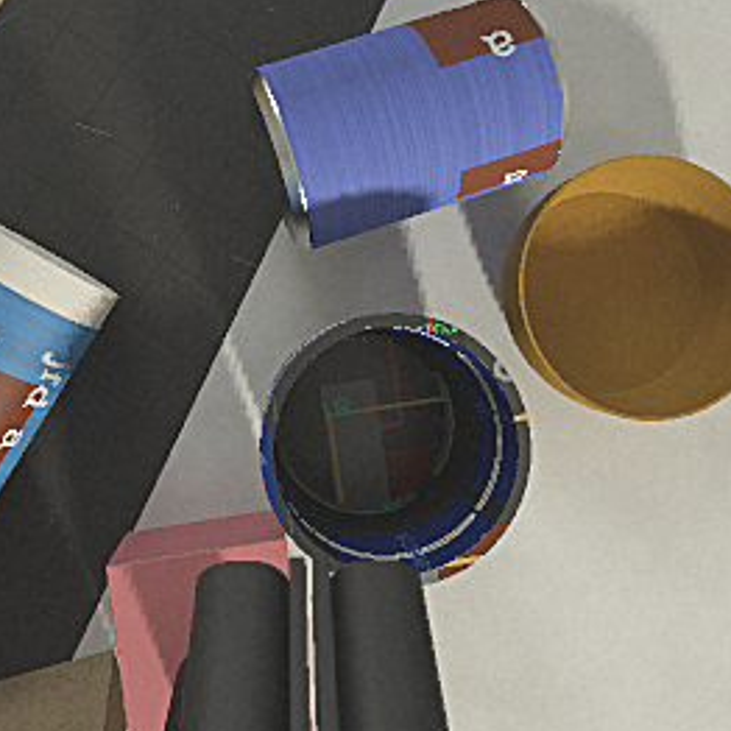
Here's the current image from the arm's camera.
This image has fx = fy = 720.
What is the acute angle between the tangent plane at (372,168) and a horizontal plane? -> 31 deg
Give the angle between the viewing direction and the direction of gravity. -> 9 deg
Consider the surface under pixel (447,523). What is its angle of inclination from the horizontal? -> 88 deg
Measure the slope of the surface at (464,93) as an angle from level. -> 6 deg
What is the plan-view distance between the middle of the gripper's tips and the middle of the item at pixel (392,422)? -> 4.0 cm
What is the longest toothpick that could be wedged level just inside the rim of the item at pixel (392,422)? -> 8.2 cm
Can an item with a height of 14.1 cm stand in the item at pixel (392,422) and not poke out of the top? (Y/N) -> N
